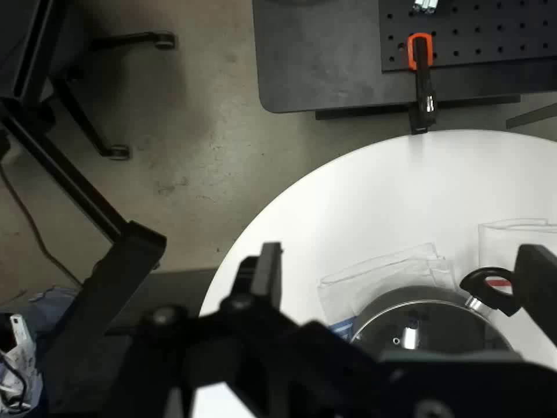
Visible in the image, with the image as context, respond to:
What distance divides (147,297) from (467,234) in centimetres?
117.6

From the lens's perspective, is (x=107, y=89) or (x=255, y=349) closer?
(x=255, y=349)

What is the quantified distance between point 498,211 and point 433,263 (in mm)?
130

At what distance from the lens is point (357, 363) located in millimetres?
87

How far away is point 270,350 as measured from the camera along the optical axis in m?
0.10

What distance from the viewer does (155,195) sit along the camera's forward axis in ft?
5.80

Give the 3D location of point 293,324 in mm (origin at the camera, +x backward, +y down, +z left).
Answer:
(-104, 28, -4)

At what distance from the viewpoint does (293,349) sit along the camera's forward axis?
9.1cm

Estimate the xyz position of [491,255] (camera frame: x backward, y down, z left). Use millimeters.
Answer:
(-642, 74, -335)

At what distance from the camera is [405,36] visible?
537 millimetres

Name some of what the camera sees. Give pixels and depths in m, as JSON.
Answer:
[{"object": "lid", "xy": [437, 327], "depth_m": 0.572}, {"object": "table", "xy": [409, 181], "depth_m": 0.666}, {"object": "dark desk", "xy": [322, 64], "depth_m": 0.569}]

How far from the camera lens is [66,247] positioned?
6.122 feet

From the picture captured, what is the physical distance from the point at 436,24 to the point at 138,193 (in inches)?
58.24

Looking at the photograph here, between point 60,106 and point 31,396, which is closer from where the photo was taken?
point 31,396

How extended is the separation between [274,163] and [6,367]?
1178mm

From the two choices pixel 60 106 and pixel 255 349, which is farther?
pixel 60 106

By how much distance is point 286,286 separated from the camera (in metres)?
0.73

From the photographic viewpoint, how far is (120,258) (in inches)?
15.34
